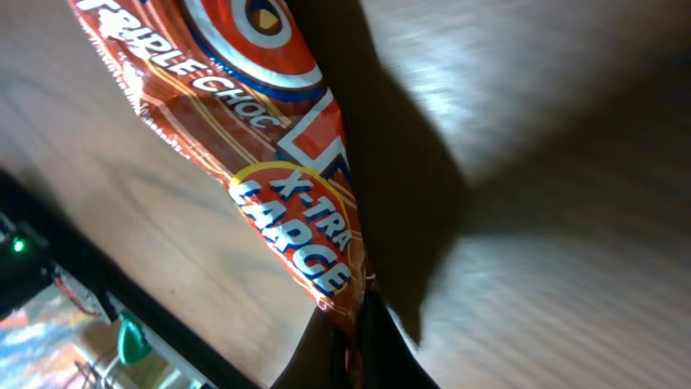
How far back from the lens is the spot at pixel <348, 144>? Approximately 93 mm.
i need the depth for the spot at pixel <108, 121> Approximately 169 mm.
Depth check: which is nearer the camera, the spot at pixel <268, 186> or the spot at pixel <379, 151>? The spot at pixel <268, 186>.
